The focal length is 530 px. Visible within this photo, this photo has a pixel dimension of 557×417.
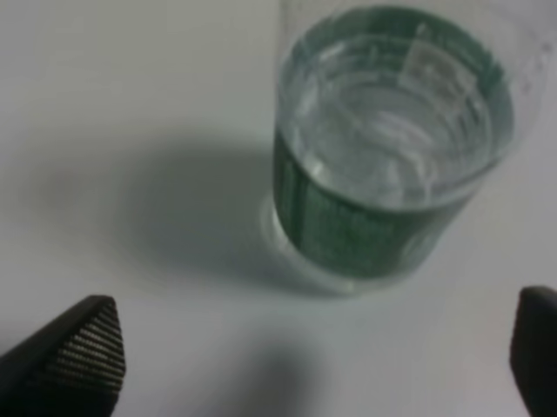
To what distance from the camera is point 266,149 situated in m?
0.201

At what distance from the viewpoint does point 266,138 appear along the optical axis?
0.204 meters
